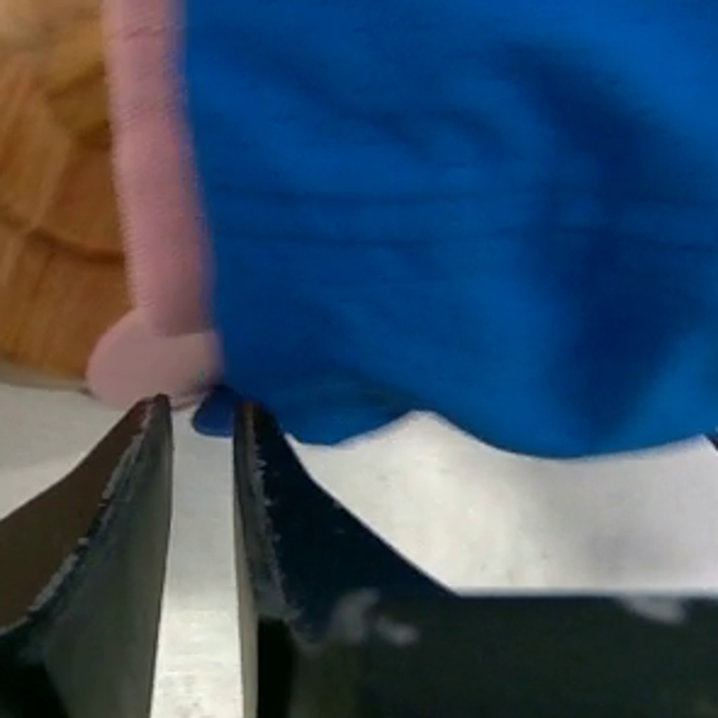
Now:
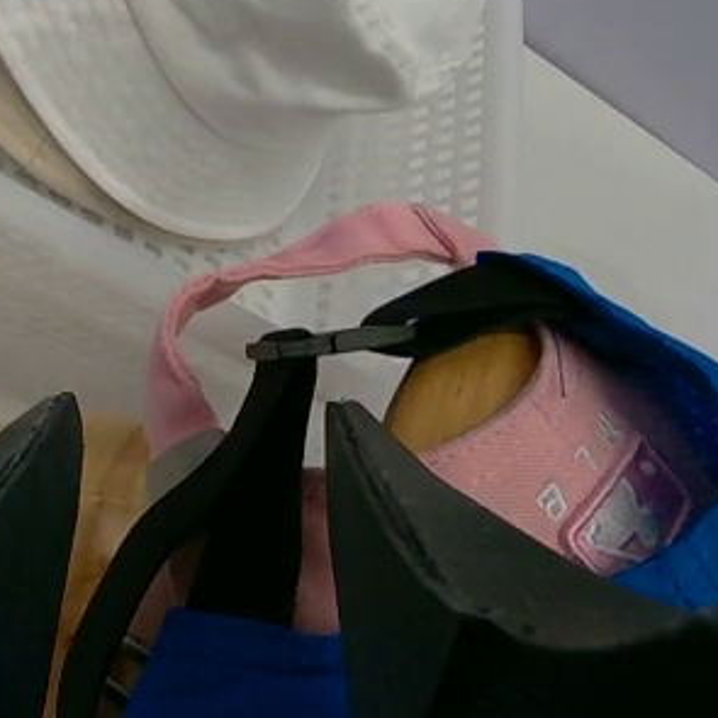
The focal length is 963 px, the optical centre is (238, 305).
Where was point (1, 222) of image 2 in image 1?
out of view
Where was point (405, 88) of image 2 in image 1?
out of view
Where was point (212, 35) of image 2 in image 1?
out of view
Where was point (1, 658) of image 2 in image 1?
on the gripper
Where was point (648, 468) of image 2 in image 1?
moved
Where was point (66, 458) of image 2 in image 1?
on the gripper
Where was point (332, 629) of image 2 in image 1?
on the gripper
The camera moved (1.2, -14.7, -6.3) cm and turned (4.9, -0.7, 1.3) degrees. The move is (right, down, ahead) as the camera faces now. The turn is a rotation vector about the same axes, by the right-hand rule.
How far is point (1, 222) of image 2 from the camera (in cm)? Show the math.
In image 1: out of view, so can't triangulate
Estimated depth ≈ 25.2 cm
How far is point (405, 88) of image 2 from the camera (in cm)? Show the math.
In image 1: out of view, so can't triangulate
Estimated depth ≈ 34.3 cm
